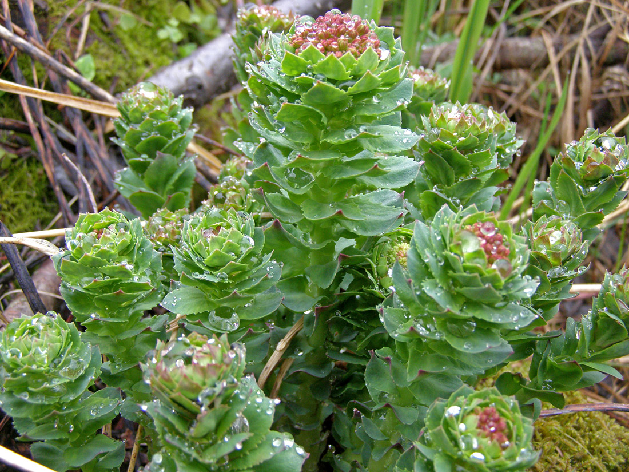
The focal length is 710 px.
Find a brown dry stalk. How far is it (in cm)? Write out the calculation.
Pixel: (279, 352)
Endpoints: (258, 385), (302, 316)
Size in pixels = sqrt((302 - 258)^2 + (385 - 316)^2) = 82 px
Real size: about 3.4 cm
Depth = focal length * real size / size in pixels = 710 * 3.4 / 82 = 29.4 cm
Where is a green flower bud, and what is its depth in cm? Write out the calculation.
Pixel: (461, 289)
Endpoints: (442, 363), (481, 211)
Size in pixels = sqrt((481 - 442)^2 + (363 - 211)^2) = 157 px
Real size: about 4.9 cm
Depth = focal length * real size / size in pixels = 710 * 4.9 / 157 = 22.2 cm
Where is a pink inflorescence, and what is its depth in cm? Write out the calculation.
Pixel: (335, 35)
Endpoints: (293, 35), (377, 36)
Size in pixels = sqrt((377 - 293)^2 + (36 - 35)^2) = 84 px
Real size: about 2.9 cm
Depth = focal length * real size / size in pixels = 710 * 2.9 / 84 = 24.5 cm
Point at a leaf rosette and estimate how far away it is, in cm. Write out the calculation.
Pixel: (331, 131)
Endpoints: (329, 12), (329, 282)
Size in pixels = 282 - 12 = 270 px
Real size: about 9.8 cm
Depth = focal length * real size / size in pixels = 710 * 9.8 / 270 = 25.8 cm
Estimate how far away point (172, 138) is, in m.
0.34
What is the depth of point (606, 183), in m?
0.28
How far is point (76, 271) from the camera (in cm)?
25.2
